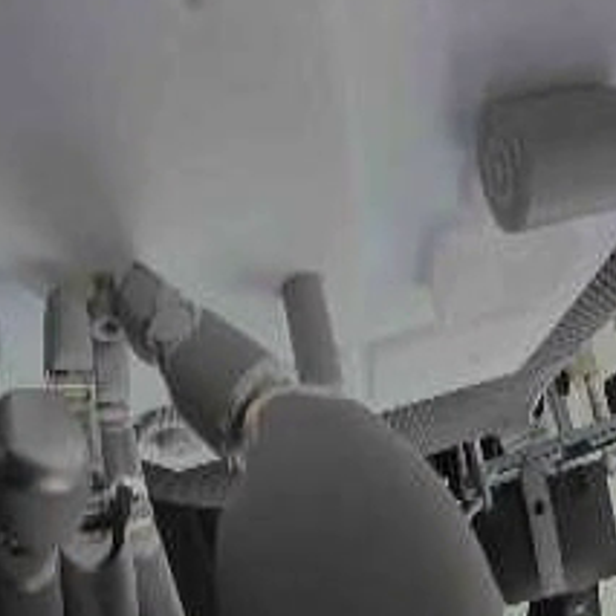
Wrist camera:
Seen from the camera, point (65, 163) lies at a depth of 3.2 inches.
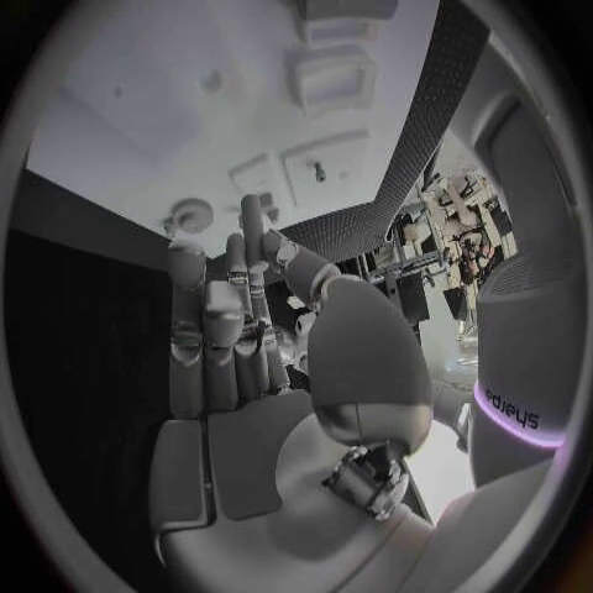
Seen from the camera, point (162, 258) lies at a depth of 11.4 inches.
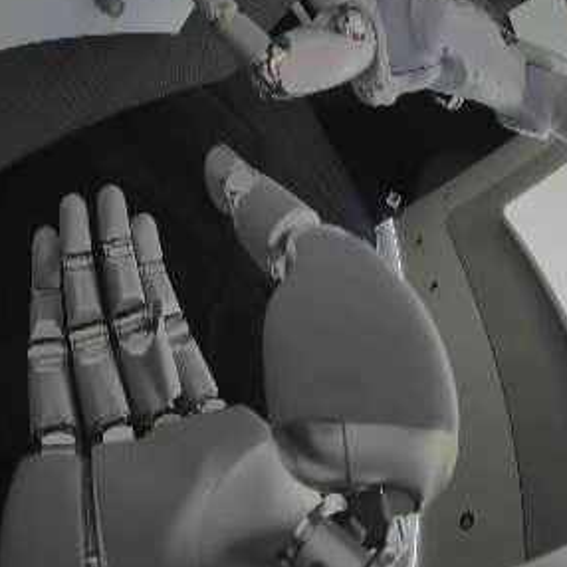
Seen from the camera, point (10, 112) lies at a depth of 4.9 inches.
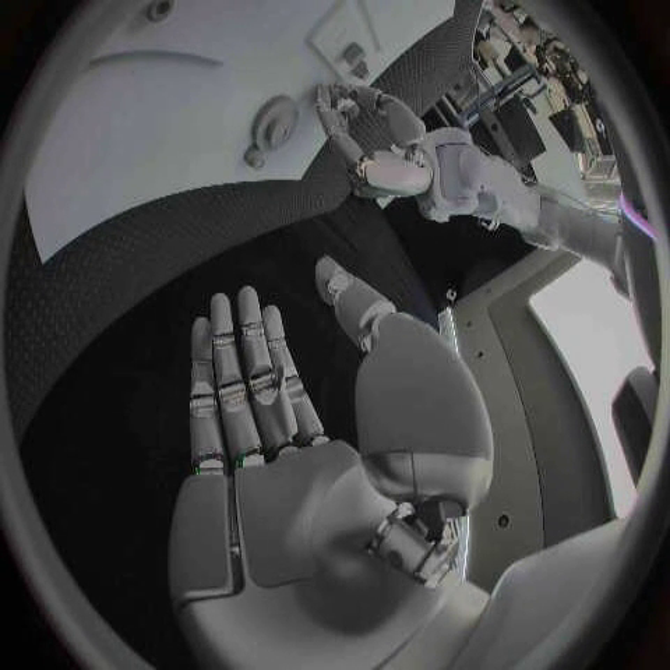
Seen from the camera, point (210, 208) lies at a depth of 7.6 inches.
